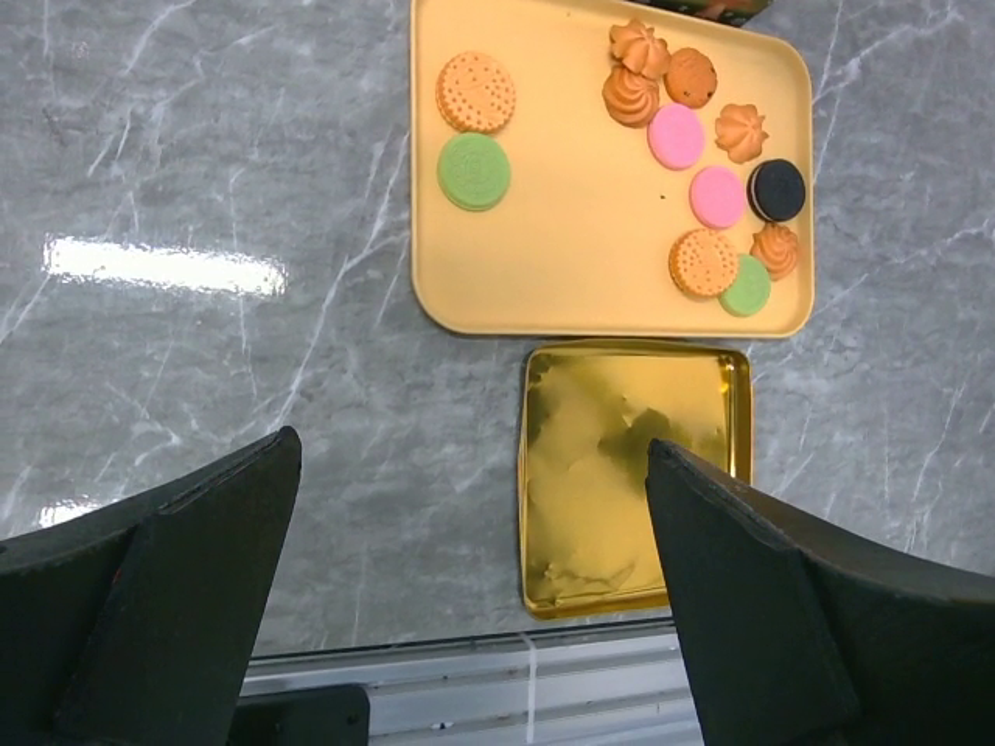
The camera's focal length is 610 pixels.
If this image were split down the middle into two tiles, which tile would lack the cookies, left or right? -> left
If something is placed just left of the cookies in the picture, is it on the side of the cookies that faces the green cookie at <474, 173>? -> yes
